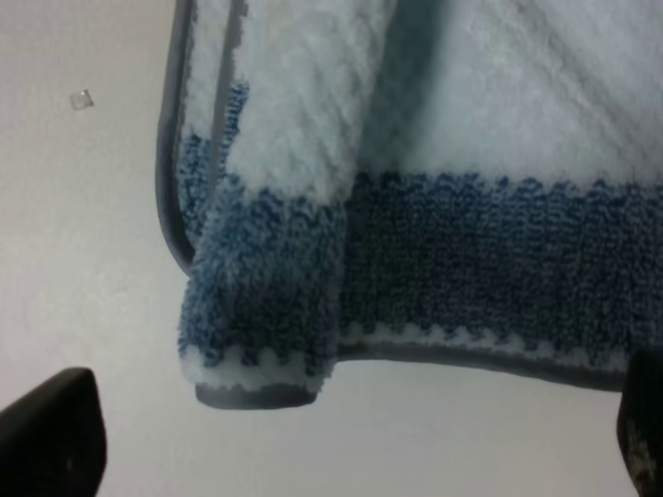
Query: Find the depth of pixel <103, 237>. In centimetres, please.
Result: 20.6 cm
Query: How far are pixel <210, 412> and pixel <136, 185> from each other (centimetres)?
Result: 8.0 cm
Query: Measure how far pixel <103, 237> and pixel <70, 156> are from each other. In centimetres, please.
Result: 2.7 cm
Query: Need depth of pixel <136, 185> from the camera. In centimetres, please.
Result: 20.3 cm
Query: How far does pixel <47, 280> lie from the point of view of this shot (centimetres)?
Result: 20.9 cm
